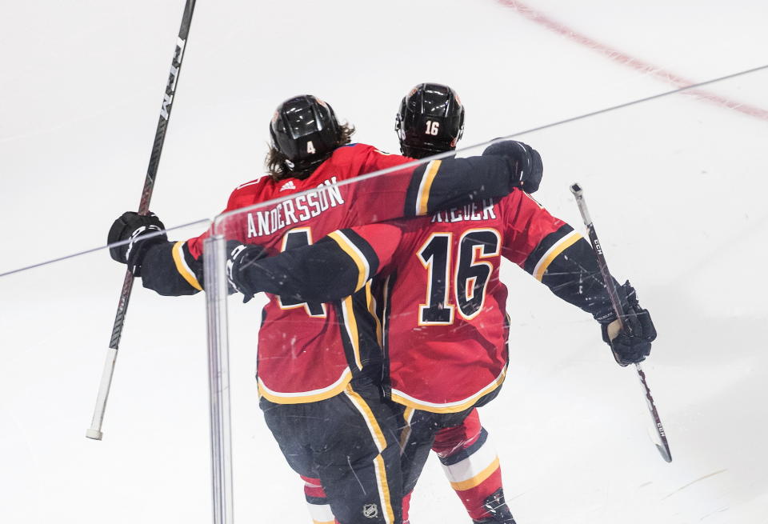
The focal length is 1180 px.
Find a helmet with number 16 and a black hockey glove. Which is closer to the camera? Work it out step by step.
Helmet with number 16: pixel (430, 121), depth ≈ 491.3 cm
Black hockey glove: pixel (632, 330), depth ≈ 400.6 cm
Compare the depths: 400.6 < 491.3
Closer to the camera: black hockey glove
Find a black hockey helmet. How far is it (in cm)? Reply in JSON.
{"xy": [305, 130], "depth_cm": 466.2}
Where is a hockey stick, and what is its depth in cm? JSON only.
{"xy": [618, 316], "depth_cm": 401.2}
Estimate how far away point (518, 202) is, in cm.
402.3
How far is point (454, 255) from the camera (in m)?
4.058
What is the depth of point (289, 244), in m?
3.686
